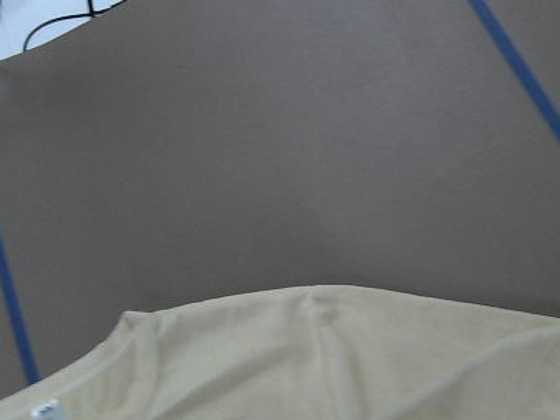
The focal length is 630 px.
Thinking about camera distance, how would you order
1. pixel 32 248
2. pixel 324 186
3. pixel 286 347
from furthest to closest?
1. pixel 32 248
2. pixel 324 186
3. pixel 286 347

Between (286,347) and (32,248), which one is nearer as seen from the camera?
(286,347)

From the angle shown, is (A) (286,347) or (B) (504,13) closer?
(A) (286,347)

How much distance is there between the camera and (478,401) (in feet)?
1.178

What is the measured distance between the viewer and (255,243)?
44.6 cm

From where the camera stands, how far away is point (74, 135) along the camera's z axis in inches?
19.46

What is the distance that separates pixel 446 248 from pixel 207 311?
16.3 centimetres

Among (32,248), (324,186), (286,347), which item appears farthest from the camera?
(32,248)

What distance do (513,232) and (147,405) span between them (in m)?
0.264

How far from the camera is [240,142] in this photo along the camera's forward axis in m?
0.464

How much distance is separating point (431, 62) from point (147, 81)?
0.708 feet

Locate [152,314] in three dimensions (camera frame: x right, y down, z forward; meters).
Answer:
(-0.088, 0.072, 0.438)

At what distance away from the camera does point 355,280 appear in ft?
1.401

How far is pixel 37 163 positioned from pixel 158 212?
11.4cm

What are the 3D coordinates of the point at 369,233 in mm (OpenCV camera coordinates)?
(60, 16, 431)

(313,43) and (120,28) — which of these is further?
(120,28)

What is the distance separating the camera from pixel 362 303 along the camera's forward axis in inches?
15.82

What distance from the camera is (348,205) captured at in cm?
43.8

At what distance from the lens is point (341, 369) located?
15.49 inches

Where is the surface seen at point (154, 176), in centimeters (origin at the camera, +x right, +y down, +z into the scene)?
(-9.4, -2.5, 47.2)

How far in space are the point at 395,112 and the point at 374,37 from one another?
0.061 m

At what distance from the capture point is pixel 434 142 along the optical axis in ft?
1.426

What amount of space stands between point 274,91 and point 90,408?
0.257 metres
